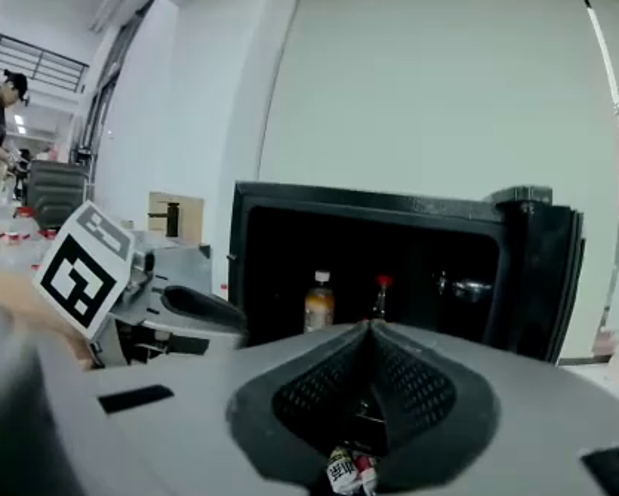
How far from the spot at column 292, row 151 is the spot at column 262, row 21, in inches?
Around 27.7 inches, point to point.
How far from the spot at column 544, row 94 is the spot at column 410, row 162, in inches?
Around 24.3 inches, point to point.
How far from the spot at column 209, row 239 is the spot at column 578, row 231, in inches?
Around 44.0 inches, point to point.
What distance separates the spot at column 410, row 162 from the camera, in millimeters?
Approximately 710 millimeters.
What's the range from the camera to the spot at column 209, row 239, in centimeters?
100.9 centimeters or so.
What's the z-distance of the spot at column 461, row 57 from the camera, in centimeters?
The camera is 52.9 centimeters from the spot at column 461, row 57.
